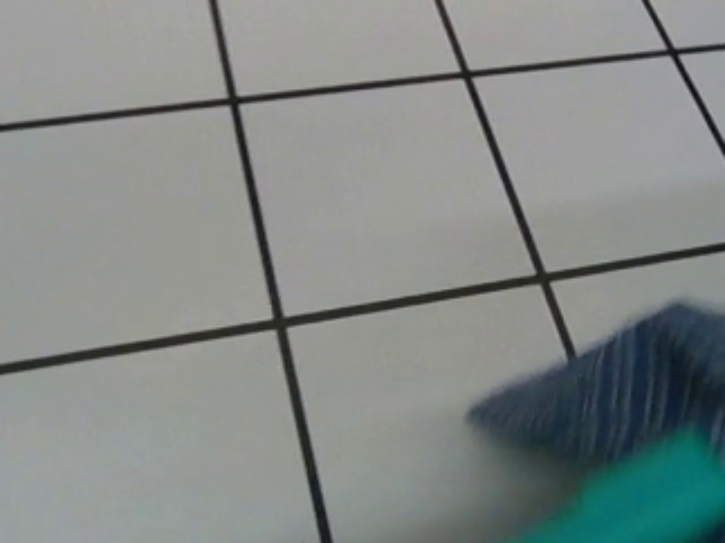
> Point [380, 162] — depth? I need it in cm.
35
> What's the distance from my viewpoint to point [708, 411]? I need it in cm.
20
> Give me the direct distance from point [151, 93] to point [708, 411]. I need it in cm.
25
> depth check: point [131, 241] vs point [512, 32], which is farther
point [512, 32]
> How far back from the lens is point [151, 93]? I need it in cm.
35
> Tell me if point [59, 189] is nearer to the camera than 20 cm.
No
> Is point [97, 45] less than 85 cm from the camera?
Yes
